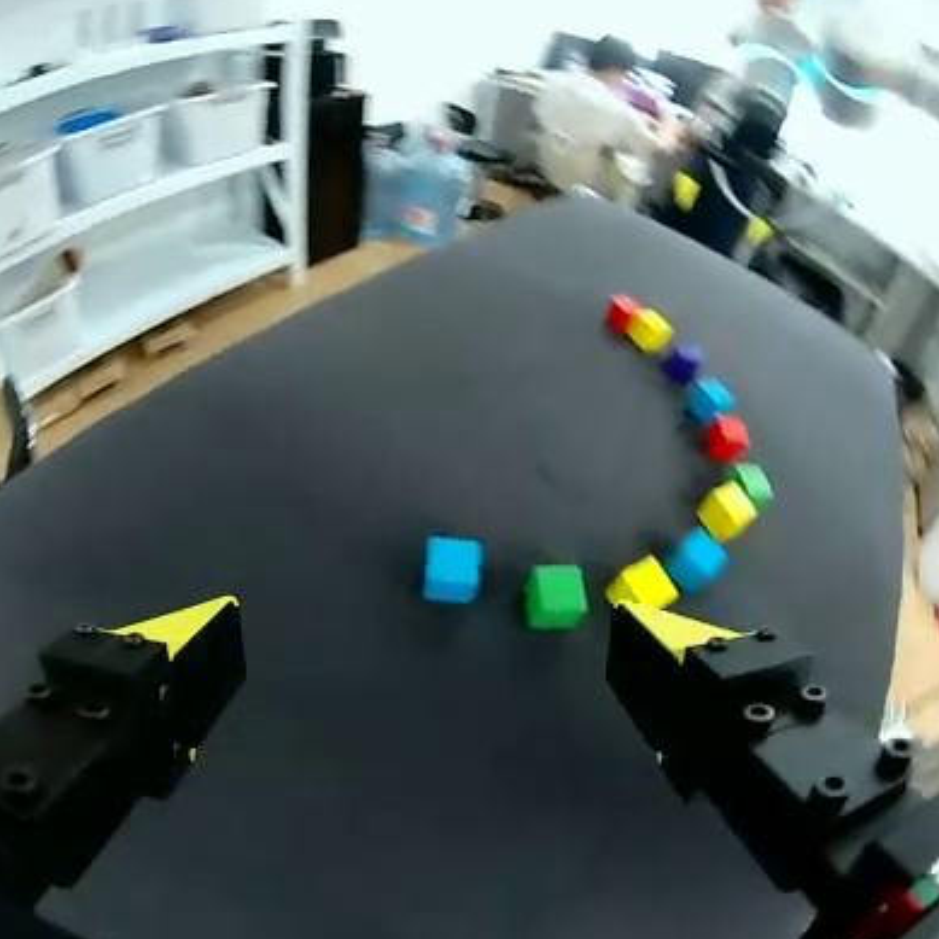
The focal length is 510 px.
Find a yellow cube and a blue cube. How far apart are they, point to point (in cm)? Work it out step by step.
Yellow cube: pixel (725, 512), depth ≈ 34.4 cm
Blue cube: pixel (452, 578), depth ≈ 29.2 cm
Offset across the image ≈ 22.0 cm
Depth offset = 34.4 - 29.2 = 5.2 cm
Distance = √(offset across the image² + depth offset²) = √(22.0² + 5.2²) = 22.6 cm
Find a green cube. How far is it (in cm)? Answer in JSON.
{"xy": [553, 597], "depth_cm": 28.7}
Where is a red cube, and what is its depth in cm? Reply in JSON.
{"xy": [725, 435], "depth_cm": 40.1}
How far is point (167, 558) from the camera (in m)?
0.31
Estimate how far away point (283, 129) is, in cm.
144.5
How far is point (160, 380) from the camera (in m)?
1.47
